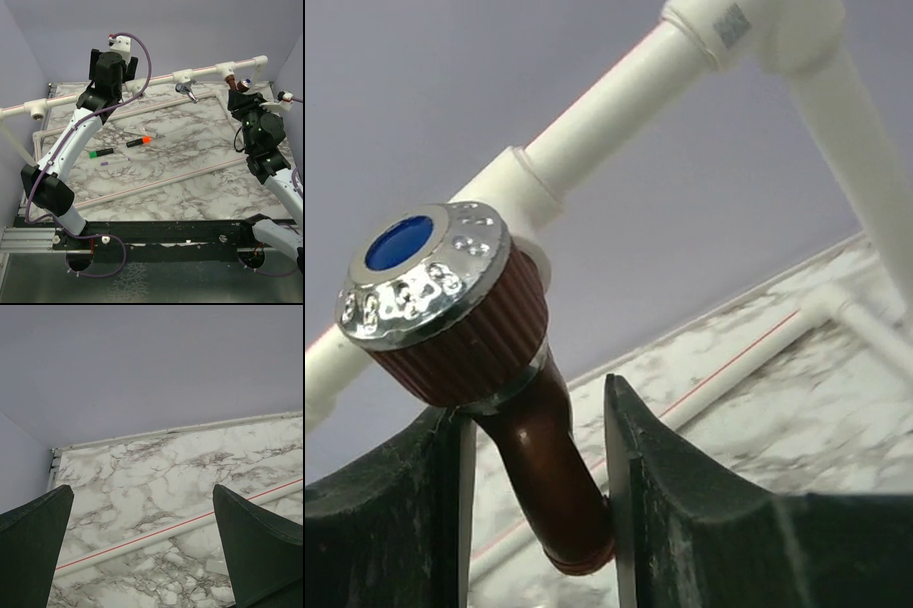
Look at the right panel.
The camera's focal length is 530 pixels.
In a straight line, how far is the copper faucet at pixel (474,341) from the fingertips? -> 56 mm
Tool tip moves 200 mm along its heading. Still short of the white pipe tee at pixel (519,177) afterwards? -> no
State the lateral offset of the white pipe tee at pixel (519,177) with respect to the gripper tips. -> left by 10 mm
